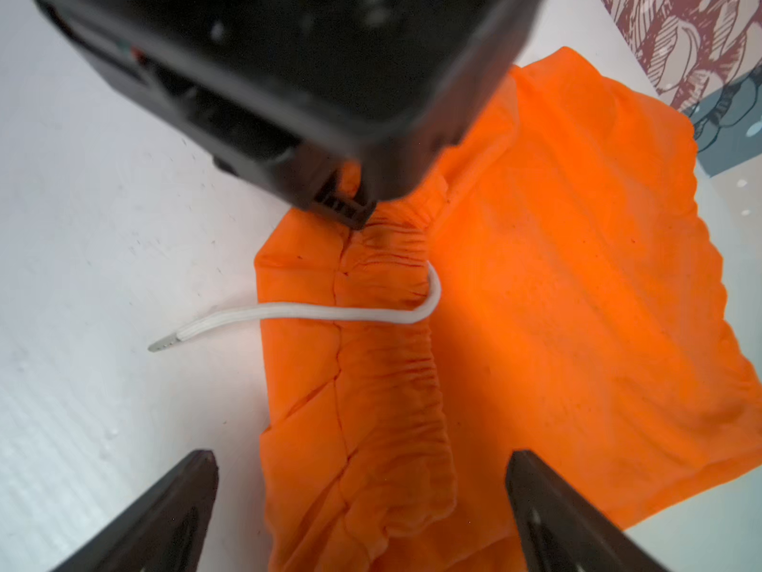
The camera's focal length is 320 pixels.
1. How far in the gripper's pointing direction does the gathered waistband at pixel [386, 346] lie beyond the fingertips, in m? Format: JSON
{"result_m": 0.054}
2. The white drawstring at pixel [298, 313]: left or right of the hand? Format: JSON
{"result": "left"}
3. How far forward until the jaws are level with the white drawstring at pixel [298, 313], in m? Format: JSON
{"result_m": 0.058}
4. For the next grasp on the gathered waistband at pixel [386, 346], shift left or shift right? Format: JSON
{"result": "right"}
